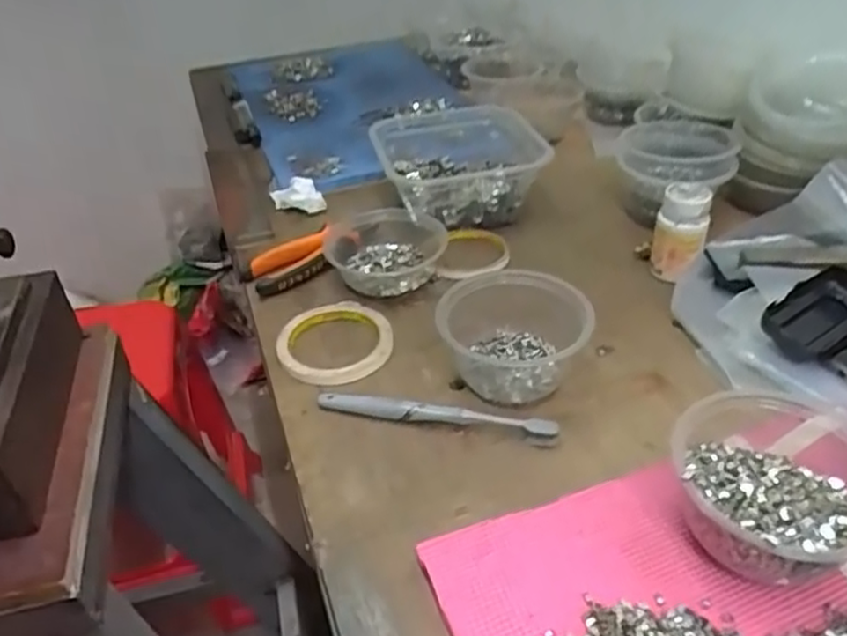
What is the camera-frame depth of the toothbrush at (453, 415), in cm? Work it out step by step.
Opposite edges: (317, 400), (559, 429)
Physical size parallel to the image plane ~ 18.2 cm
Apparent size = sqrt((559 - 317)**2 + (429 - 400)**2) = 244 px
Focal length ~ 680 px
Depth = focal length * physical size / apparent size = 680 * 18.2 / 244 = 50.7 cm
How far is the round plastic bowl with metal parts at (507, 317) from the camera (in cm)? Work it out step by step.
Opposite edges: (434, 320), (595, 320)
Physical size parallel to the image plane ~ 12.7 cm
Apparent size = 595 - 434 = 161 px
Depth = focal length * physical size / apparent size = 680 * 12.7 / 161 = 53.6 cm
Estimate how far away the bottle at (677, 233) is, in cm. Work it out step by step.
Opposite edges: (689, 182), (671, 282)
Physical size parallel to the image plane ~ 9.3 cm
Apparent size = sqrt((689 - 671)**2 + (282 - 182)**2) = 102 px
Depth = focal length * physical size / apparent size = 680 * 9.3 / 102 = 62.0 cm
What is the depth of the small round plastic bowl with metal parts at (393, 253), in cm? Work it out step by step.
Opposite edges: (323, 246), (447, 246)
Physical size parallel to the image plane ~ 12.1 cm
Apparent size = 447 - 323 = 124 px
Depth = focal length * physical size / apparent size = 680 * 12.1 / 124 = 66.4 cm
